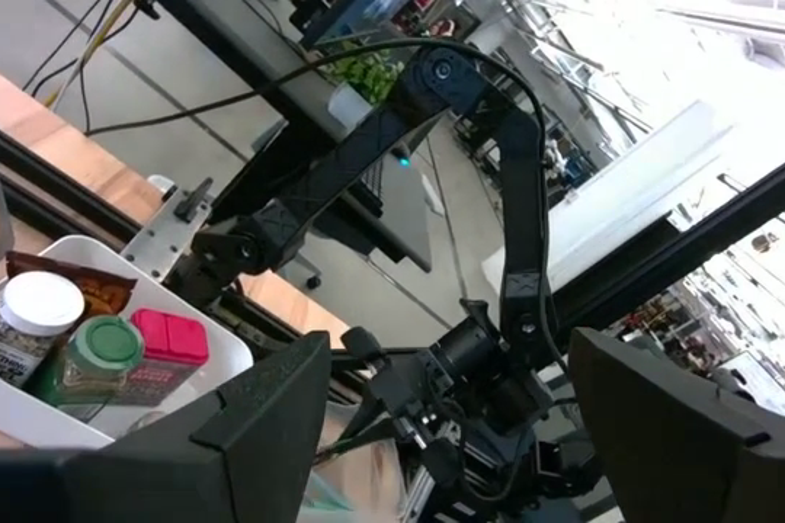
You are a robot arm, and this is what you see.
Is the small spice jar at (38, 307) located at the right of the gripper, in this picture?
Nope.
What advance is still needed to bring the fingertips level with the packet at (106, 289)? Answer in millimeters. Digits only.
224
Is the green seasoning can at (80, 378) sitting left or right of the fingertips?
left
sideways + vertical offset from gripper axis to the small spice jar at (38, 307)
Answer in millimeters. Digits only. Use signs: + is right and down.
(-253, 74)
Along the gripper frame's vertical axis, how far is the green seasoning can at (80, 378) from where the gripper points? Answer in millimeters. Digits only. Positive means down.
126
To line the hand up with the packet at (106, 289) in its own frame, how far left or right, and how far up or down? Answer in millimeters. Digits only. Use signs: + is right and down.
(-237, 80)
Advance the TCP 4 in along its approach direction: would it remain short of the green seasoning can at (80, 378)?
Yep.
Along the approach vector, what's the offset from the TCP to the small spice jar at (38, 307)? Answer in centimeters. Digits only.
17.9
